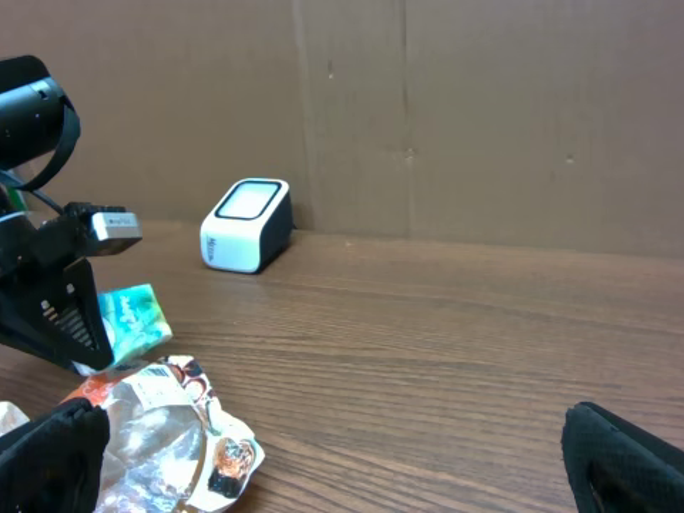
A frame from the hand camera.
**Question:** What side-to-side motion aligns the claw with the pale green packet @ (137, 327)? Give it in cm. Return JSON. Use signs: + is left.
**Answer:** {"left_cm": 16.0}

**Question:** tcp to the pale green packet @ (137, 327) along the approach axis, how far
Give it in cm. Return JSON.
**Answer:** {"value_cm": 22.6}

